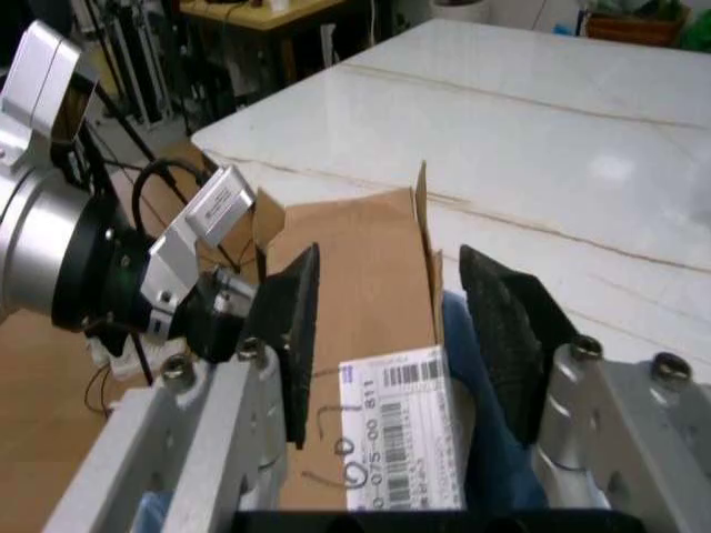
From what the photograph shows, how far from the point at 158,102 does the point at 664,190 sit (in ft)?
9.825

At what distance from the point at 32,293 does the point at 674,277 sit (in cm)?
53.7

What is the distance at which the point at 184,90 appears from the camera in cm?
241.0

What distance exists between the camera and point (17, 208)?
9.16 inches

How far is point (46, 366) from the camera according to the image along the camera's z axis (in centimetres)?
142.2

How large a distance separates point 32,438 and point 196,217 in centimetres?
144.5

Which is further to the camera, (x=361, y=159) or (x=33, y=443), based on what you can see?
(x=33, y=443)

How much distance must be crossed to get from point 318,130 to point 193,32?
6.197ft

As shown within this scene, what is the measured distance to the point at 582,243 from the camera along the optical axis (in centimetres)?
38.3

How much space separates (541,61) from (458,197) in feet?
1.479

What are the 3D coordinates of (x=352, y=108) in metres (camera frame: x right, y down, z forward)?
(0.002, -0.230, 0.693)

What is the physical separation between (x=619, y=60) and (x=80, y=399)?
69.65 inches

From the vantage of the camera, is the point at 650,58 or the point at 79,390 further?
the point at 79,390

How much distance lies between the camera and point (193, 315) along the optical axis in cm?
26.6

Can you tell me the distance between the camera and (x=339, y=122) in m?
0.660

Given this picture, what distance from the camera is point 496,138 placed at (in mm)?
554

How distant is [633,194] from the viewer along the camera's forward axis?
1.398ft

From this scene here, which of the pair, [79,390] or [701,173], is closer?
[701,173]

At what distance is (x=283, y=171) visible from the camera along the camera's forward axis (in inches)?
22.29

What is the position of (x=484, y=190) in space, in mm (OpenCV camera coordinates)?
(174, -75, 467)

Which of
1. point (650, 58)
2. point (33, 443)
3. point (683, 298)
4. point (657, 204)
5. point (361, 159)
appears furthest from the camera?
point (33, 443)

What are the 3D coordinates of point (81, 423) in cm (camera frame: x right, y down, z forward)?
(-94.2, 40.9, 123.6)

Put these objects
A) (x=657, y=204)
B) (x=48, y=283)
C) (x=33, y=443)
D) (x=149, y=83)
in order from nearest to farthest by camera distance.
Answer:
(x=48, y=283), (x=657, y=204), (x=33, y=443), (x=149, y=83)
